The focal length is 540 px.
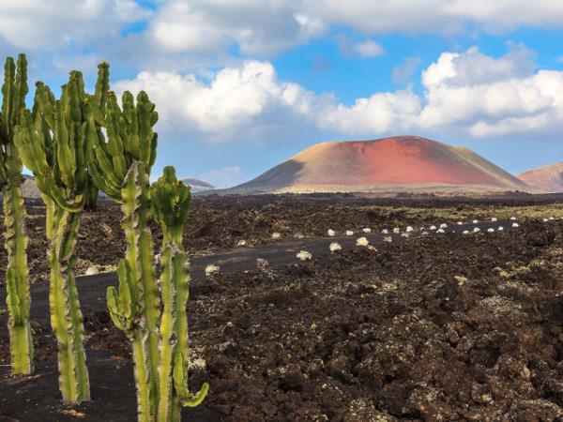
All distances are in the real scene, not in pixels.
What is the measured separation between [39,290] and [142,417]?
11.1 metres

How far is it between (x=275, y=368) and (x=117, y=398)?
216cm

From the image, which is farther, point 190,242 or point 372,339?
point 190,242

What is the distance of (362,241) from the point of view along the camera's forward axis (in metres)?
20.5

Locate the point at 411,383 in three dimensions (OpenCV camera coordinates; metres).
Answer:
(1.66, 2.20, 6.95)

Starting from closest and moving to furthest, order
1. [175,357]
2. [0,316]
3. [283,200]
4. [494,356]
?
1. [175,357]
2. [494,356]
3. [0,316]
4. [283,200]

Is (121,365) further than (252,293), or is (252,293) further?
(252,293)

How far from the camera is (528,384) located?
6.59 meters

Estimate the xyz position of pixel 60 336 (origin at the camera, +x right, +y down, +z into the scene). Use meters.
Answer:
(-2.82, 1.60, 6.95)

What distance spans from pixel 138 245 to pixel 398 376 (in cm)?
387

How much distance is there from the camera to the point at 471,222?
98.8 feet

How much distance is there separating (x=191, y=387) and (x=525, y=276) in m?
7.55

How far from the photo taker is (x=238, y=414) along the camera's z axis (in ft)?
20.9

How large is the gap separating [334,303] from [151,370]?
17.9 ft

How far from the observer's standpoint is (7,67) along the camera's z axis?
911 centimetres

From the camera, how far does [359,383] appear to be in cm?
723

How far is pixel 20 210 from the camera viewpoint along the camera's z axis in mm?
8547

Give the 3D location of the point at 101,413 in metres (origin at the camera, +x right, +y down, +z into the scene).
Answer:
(-2.17, 2.45, 6.59)

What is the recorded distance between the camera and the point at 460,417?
20.1 ft

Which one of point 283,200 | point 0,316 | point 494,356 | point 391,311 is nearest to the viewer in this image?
point 494,356

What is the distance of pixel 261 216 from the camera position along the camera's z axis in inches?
1248

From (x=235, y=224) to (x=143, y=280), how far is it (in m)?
23.5
